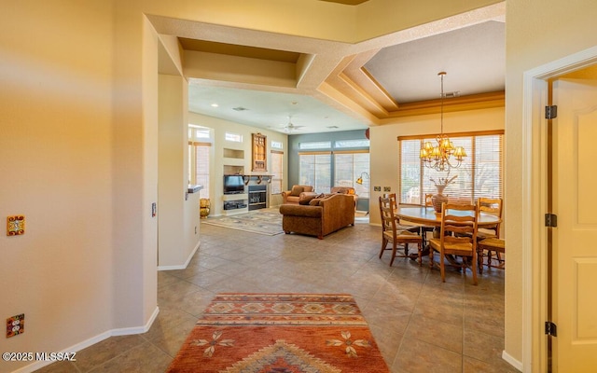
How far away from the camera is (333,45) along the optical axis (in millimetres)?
2680

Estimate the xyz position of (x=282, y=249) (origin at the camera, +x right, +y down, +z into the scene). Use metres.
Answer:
(-0.31, 1.20, 4.49)

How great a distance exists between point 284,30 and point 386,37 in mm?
1103

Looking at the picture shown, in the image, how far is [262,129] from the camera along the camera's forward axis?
988 centimetres

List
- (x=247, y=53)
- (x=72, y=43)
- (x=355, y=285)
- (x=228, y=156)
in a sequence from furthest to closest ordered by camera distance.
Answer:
(x=228, y=156), (x=247, y=53), (x=355, y=285), (x=72, y=43)

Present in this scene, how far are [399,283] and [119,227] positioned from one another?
10.5 ft

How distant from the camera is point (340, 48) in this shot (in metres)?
2.75

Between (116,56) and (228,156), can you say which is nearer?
(116,56)

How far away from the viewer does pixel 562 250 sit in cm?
156

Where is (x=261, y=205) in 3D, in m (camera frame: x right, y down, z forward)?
(-1.55, 0.81, 9.93)

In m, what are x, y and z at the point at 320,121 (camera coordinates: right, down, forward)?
(0.78, -2.30, 8.36)

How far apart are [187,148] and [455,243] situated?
4087mm

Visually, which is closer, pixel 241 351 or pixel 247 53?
pixel 241 351

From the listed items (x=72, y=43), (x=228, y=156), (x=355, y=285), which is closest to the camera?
(x=72, y=43)

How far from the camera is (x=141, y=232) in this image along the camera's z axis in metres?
2.07

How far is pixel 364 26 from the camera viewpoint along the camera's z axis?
2578mm

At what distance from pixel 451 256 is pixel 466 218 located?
138cm

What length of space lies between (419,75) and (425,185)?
2.91 m

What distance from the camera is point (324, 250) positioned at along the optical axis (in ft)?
14.6

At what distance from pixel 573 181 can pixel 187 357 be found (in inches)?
117

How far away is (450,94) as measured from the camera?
5.28 meters

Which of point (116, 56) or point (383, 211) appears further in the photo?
point (383, 211)

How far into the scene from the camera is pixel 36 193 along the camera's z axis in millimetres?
1658
